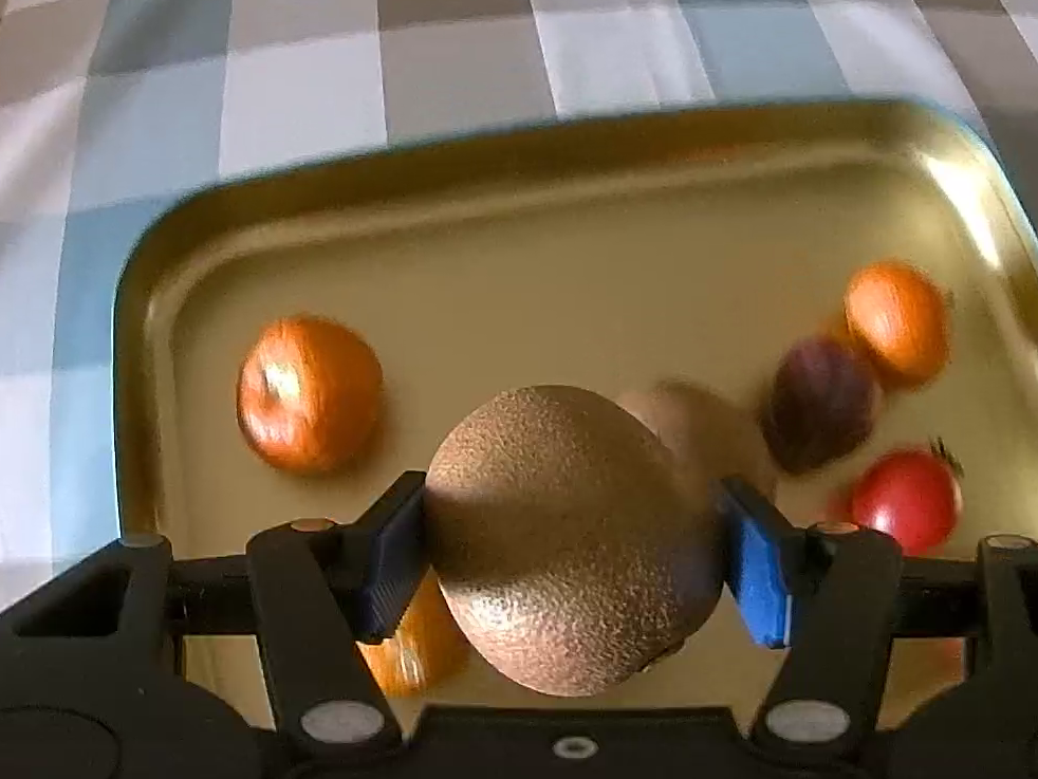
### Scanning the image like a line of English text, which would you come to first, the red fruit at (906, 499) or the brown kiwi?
The brown kiwi

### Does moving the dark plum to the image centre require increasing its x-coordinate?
No

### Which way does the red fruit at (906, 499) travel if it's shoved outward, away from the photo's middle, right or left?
Right

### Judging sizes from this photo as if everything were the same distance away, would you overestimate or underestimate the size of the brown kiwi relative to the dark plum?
Overestimate

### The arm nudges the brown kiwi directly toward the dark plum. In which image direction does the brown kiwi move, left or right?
Right

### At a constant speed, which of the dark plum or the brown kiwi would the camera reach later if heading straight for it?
The dark plum

